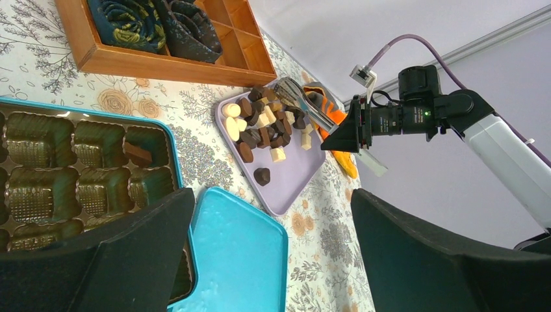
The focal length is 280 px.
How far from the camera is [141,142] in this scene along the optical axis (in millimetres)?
298

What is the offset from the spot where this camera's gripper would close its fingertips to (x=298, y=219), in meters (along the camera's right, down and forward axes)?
(0.044, 0.098, 0.393)

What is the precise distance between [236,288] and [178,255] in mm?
276

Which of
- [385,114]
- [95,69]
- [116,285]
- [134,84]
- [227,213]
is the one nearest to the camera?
[116,285]

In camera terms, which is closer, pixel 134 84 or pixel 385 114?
pixel 134 84

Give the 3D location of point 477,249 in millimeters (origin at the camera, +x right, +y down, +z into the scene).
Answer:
(50, 23, 69)

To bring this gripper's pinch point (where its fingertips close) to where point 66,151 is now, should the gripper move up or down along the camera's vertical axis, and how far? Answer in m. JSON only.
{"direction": "up", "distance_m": 0.025}

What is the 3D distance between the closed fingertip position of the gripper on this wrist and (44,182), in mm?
214

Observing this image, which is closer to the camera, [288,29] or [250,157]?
[250,157]

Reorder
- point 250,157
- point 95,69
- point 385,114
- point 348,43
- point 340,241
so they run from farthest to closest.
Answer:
1. point 348,43
2. point 340,241
3. point 385,114
4. point 250,157
5. point 95,69

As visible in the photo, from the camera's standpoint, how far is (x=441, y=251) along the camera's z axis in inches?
2.78

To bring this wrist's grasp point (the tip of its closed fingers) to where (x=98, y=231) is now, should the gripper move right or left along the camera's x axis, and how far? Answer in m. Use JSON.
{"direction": "left", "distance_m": 0.055}

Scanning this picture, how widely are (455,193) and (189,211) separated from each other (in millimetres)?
830

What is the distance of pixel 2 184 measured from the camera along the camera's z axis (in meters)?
0.193

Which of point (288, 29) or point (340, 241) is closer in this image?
point (340, 241)

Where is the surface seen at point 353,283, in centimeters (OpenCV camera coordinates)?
(17.5, 28.3, 63.2)

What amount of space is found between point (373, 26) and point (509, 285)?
81.7 centimetres

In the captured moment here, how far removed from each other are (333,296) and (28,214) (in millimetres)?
507

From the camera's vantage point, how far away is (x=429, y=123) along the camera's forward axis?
1.602 feet

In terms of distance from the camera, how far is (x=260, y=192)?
0.475 m

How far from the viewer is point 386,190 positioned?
892 millimetres

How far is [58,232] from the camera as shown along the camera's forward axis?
23.0 centimetres

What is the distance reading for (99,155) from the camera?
28.1cm

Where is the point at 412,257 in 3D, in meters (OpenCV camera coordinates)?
(0.041, 0.030, 0.084)

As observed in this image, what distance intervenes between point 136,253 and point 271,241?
0.382 m

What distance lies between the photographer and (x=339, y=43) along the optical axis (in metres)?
0.787

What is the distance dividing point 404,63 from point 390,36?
14.8 cm
